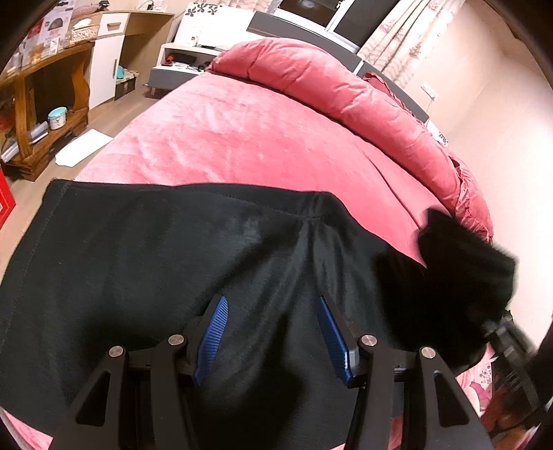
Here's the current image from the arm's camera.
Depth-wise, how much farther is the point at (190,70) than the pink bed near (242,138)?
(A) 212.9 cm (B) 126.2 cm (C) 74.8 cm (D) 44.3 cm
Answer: (C) 74.8 cm
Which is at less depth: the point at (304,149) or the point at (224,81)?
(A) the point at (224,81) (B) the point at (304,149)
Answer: (B) the point at (304,149)
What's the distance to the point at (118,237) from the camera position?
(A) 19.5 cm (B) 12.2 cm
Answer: (B) 12.2 cm
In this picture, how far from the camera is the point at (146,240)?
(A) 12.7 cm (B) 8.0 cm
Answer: (A) 12.7 cm
